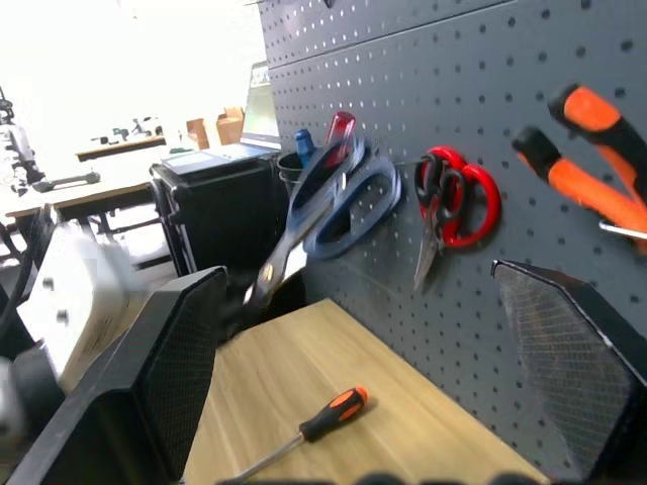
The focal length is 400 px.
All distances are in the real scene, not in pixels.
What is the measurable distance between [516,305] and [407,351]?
42.9 centimetres

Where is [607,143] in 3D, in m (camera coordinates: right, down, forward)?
(0.137, -0.047, 0.188)

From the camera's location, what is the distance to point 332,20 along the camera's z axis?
0.443 metres

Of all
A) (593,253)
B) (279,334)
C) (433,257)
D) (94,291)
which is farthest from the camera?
(279,334)

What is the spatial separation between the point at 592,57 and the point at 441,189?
14.1 centimetres

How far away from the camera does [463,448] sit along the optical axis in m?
0.387

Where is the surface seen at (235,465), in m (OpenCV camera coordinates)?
(-0.086, 0.233, 0.414)

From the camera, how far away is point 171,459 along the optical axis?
7.0 centimetres

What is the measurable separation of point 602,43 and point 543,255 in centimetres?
13.7

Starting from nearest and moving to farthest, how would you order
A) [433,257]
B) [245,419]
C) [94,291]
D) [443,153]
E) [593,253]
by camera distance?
[94,291], [593,253], [443,153], [433,257], [245,419]

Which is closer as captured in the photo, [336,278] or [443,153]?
[443,153]

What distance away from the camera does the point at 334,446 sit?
16.30 inches

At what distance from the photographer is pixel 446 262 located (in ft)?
1.263

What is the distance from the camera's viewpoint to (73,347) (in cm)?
14.8

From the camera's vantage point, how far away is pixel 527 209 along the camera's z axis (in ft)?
0.943

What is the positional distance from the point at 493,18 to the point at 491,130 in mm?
75

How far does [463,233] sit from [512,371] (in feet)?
0.425

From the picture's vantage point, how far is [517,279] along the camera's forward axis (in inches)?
3.78

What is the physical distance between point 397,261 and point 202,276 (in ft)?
1.272

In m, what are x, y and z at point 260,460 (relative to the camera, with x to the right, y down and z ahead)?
(-0.059, 0.223, 0.408)

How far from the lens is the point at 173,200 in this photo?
2.385 ft

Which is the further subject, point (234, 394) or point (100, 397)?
point (234, 394)

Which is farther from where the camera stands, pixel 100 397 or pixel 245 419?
pixel 245 419
